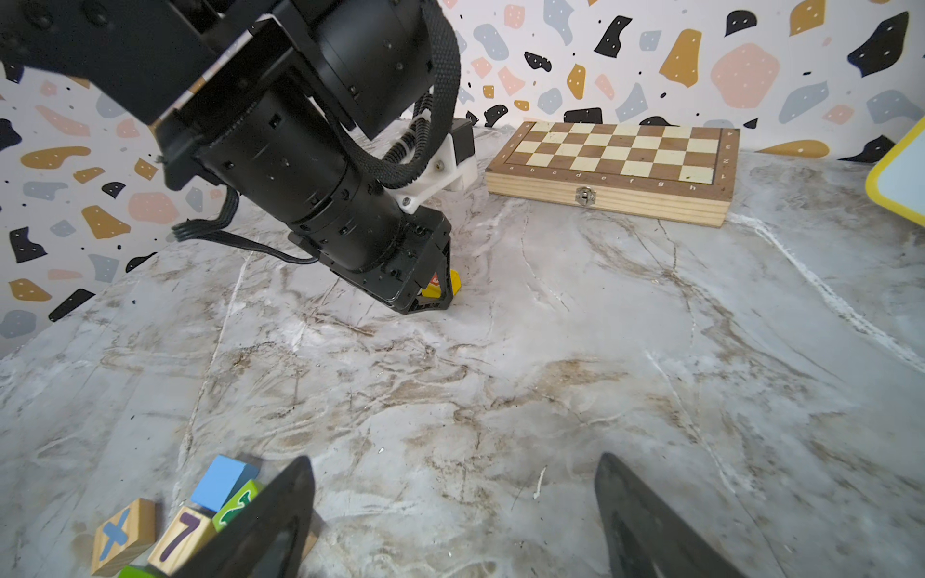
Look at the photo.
in-plane offset from the gripper axis to the blue block ... Left: 162 millimetres, down: 126 millimetres
the blue block distance along gripper axis ... 87 millimetres
